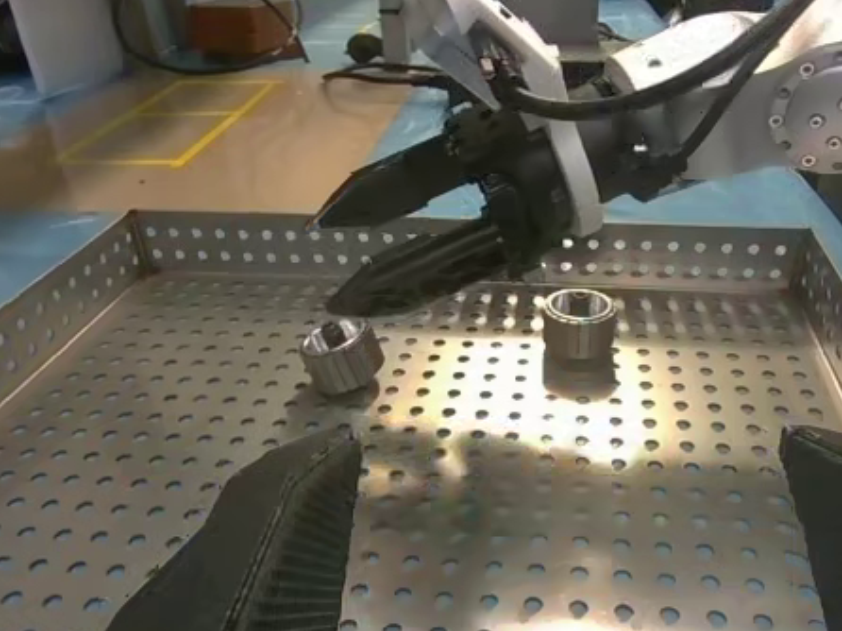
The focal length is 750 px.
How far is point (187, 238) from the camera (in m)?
0.430
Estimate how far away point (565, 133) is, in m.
0.277
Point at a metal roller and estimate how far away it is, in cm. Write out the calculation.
Position in the image: (342, 352)
Opposite edges: (306, 367), (378, 343)
Size in pixels = √((378 - 306)² + (367 - 343)²) = 76 px
Physical size ≈ 3.4 cm
Depth = focal length × physical size / size in pixels = 750 × 3.4 / 76 = 33.6 cm
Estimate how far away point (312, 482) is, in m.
0.084
